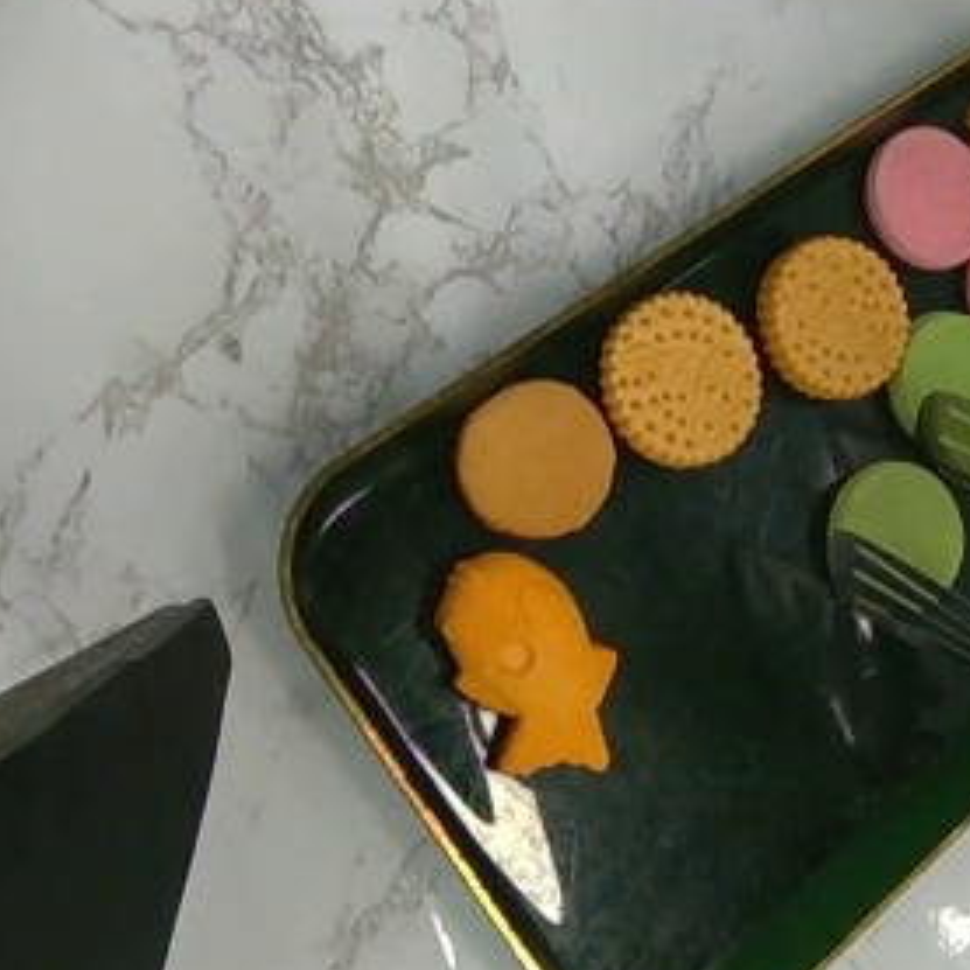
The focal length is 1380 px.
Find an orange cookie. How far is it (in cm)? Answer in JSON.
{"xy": [831, 299], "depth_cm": 39.5}
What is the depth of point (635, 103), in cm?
39.4
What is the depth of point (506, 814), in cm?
35.1
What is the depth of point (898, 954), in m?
0.399
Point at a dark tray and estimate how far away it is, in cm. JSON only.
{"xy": [800, 761], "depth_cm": 38.7}
